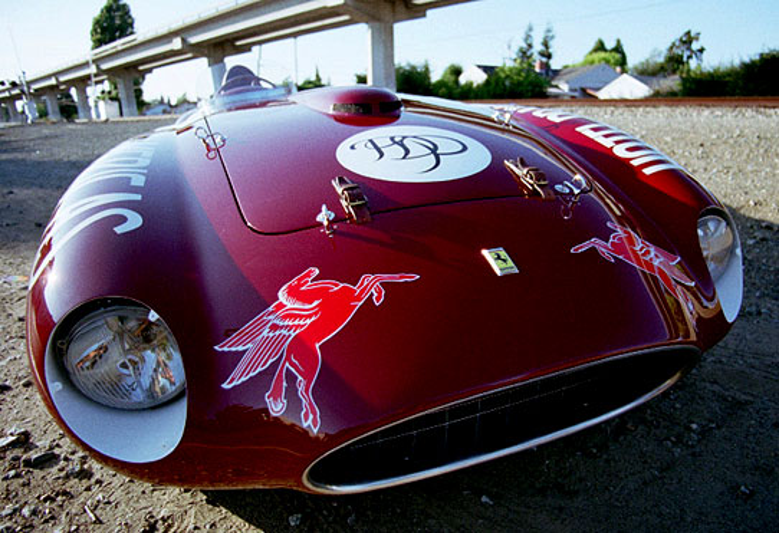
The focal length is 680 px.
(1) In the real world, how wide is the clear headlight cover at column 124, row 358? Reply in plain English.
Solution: The clear headlight cover at column 124, row 358 has a width of 20.6 cm.
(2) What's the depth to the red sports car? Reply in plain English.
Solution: The range from the camera to the red sports car is 116.5 cm.
